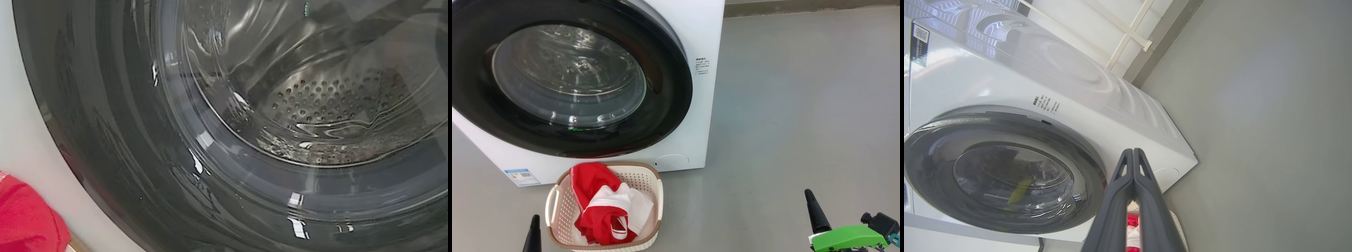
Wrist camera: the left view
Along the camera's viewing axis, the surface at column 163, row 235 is 35.6 cm out.
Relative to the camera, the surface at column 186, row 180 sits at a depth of 34.7 cm.
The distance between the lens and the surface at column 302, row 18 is 32.7 cm.
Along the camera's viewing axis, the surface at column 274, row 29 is 33.4 cm out.
